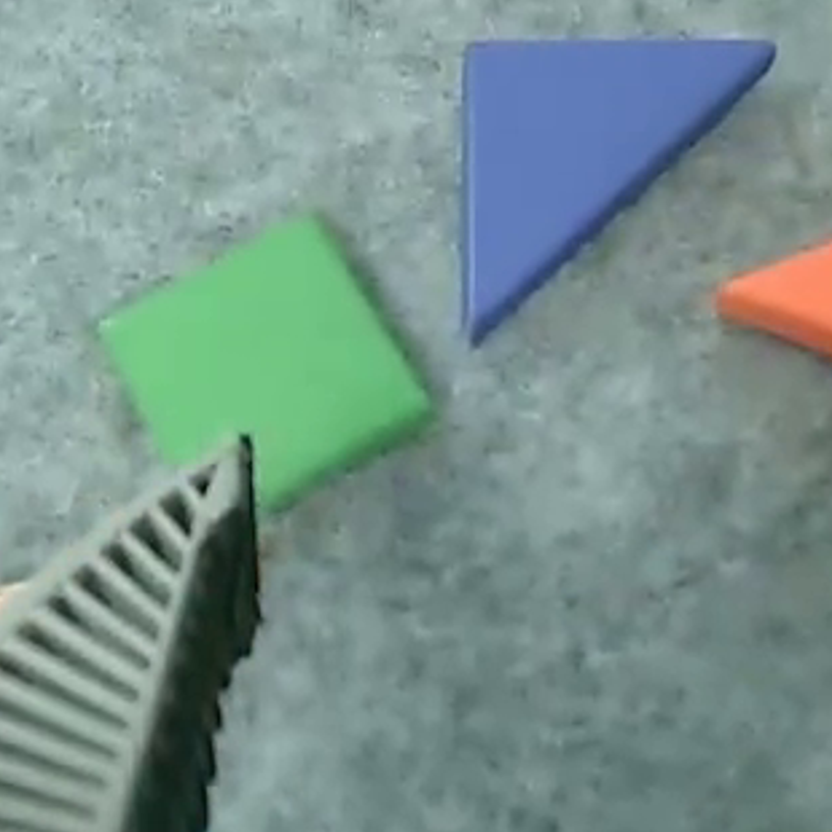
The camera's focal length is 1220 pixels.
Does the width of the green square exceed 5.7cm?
No
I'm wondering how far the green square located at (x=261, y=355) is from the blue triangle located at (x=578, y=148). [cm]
5.2cm
